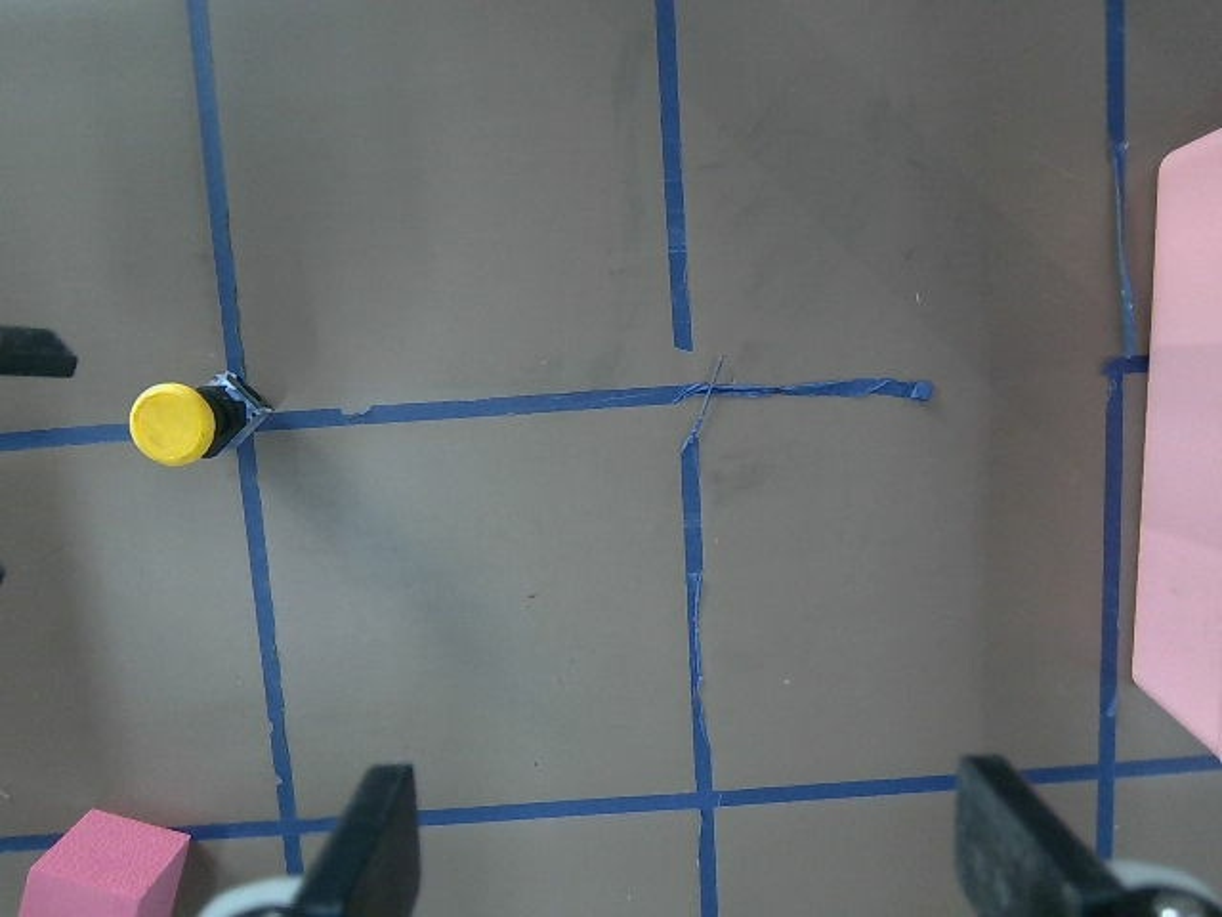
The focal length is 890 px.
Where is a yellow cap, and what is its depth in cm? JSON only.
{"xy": [172, 421], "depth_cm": 40.5}
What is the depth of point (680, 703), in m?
0.505
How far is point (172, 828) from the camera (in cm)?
51.3
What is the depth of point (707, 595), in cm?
49.6
